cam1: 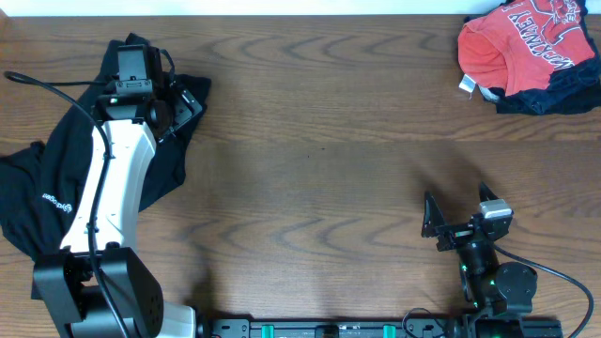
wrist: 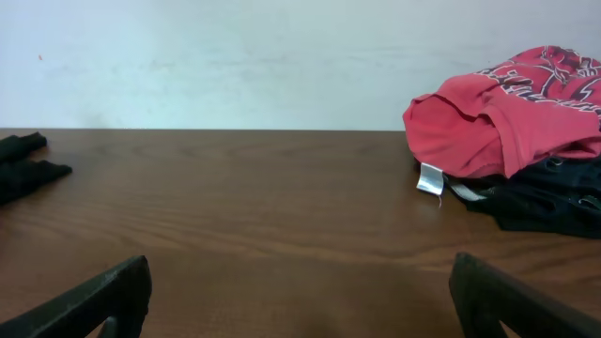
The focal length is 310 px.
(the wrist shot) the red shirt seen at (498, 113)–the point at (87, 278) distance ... 0.487 m
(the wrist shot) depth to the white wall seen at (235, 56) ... 0.580 m
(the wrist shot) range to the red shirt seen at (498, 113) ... 0.340 m
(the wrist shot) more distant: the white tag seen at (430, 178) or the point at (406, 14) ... the point at (406, 14)
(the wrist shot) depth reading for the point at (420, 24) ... 0.501 m
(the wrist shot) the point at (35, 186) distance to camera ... 0.495 m
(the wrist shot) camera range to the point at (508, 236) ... 0.335 m
